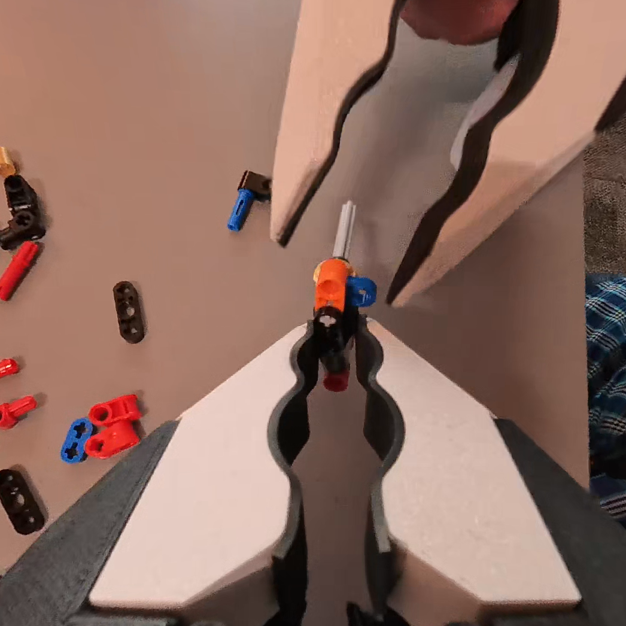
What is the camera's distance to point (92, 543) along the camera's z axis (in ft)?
0.225

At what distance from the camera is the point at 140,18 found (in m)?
0.234

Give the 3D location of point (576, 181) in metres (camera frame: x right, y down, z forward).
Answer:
(0.118, -0.057, 0.218)

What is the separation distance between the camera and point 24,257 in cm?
18.6

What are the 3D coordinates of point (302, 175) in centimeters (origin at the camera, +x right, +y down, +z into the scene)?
(-0.2, -3.2, 12.3)

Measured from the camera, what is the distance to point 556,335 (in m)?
0.191

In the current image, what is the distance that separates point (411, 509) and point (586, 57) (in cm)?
10.8

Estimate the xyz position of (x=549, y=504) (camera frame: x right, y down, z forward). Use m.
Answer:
(0.038, 0.031, 0.071)

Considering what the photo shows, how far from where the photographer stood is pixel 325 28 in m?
0.115

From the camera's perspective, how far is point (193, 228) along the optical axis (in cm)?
20.0

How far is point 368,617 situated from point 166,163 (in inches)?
7.46

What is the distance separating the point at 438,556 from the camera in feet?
0.209

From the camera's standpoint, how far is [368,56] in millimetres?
116

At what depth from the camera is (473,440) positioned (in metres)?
0.085

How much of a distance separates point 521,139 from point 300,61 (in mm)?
55
